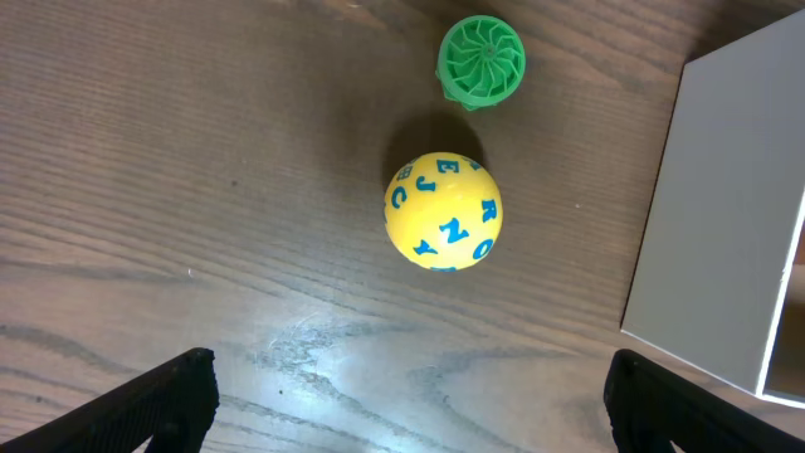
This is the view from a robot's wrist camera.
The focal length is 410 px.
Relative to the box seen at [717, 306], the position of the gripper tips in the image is lower.
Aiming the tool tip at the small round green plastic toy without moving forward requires 4.5 cm to the right and 5.9 cm up.
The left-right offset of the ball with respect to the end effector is 1.9 cm to the right.
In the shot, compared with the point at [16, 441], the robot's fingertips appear higher.
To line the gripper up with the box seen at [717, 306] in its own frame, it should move 15.7 cm to the right and 5.3 cm down.
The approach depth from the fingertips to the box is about 9.5 cm.
